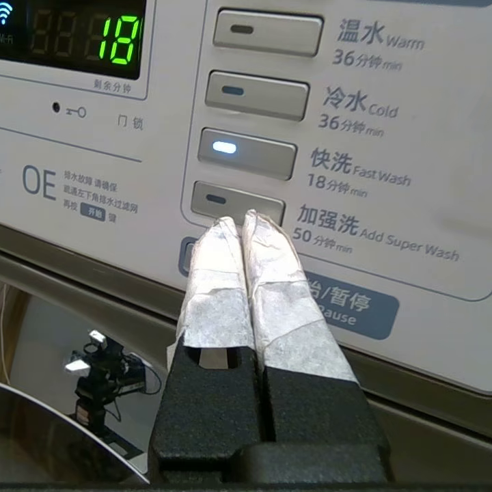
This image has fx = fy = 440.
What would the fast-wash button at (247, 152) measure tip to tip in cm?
3.3 centimeters
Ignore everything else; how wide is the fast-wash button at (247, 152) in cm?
1.1 centimeters
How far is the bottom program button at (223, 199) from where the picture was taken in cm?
15.4 centimeters
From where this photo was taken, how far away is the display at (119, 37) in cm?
15.4 centimeters
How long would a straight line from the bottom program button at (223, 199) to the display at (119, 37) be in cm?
6.7 centimeters
